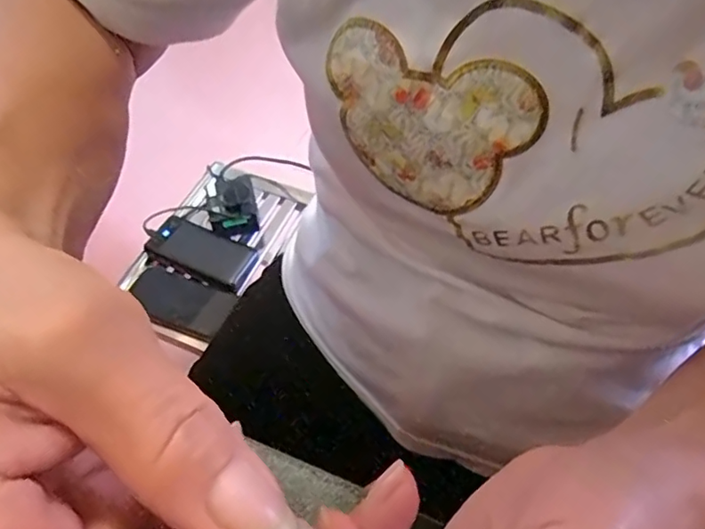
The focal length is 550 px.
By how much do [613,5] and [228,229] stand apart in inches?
26.13

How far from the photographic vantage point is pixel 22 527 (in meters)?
0.093

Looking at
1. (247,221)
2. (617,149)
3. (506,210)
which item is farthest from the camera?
(247,221)

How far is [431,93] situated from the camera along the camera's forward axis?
0.234 meters

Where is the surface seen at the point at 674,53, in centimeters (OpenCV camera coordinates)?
(11.9, -7.8, 20.3)

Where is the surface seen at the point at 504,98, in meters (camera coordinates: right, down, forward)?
(0.063, -0.069, 0.227)

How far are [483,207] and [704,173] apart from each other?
86 mm

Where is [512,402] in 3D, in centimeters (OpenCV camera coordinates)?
(9.4, 8.1, 32.1)

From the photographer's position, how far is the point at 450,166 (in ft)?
0.809

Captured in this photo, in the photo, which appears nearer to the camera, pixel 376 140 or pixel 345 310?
pixel 376 140

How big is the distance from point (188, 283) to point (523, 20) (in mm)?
634

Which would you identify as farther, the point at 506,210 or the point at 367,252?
the point at 367,252

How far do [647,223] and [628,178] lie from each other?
0.021 meters

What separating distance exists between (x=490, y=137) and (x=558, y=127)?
0.027 meters

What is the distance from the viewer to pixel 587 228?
23.5 centimetres

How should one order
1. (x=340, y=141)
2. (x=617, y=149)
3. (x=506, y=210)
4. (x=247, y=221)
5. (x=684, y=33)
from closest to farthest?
(x=684, y=33)
(x=617, y=149)
(x=506, y=210)
(x=340, y=141)
(x=247, y=221)

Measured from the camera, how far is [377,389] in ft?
1.180

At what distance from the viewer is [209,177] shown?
90.3 cm

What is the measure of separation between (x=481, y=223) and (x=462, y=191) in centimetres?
1.8

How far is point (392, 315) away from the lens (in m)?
0.333

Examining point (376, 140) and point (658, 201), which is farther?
point (376, 140)

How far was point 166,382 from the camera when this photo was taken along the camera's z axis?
114 millimetres

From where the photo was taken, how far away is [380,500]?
6.19 inches
